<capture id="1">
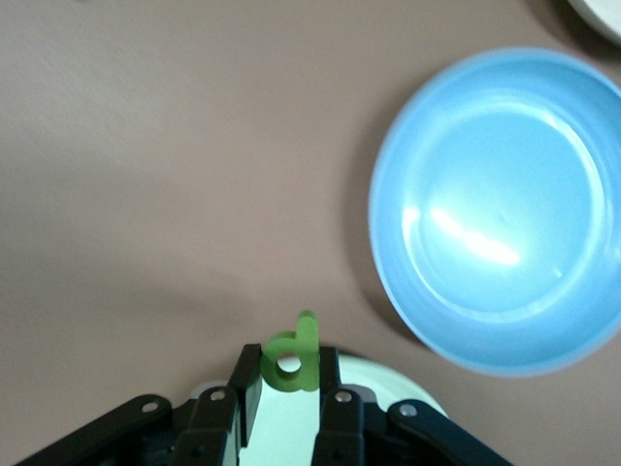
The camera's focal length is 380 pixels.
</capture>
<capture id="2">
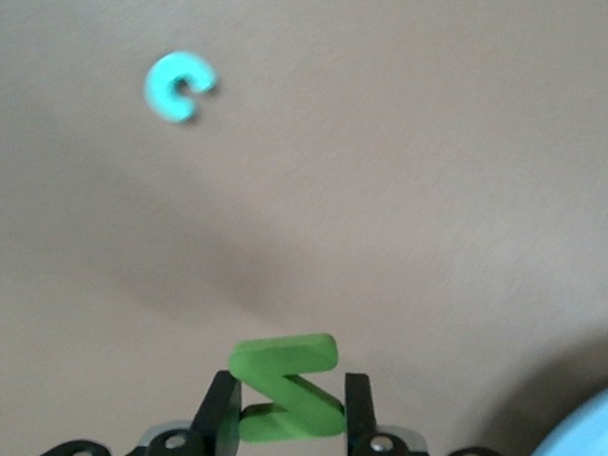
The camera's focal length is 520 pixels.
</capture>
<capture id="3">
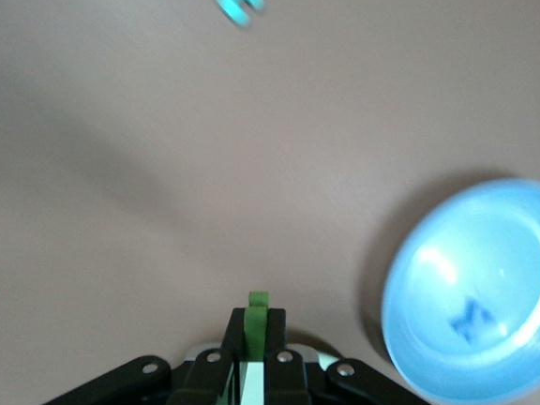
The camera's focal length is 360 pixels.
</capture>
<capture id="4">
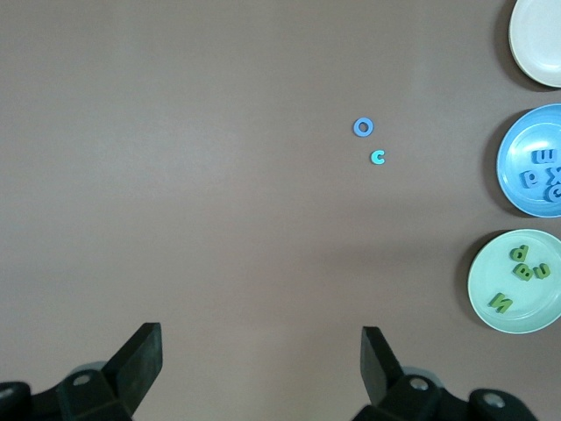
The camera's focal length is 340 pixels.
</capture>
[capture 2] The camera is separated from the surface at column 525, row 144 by 21 cm.
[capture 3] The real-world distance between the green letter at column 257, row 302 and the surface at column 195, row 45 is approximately 18 cm.
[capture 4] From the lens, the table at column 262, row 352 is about 66 cm away.
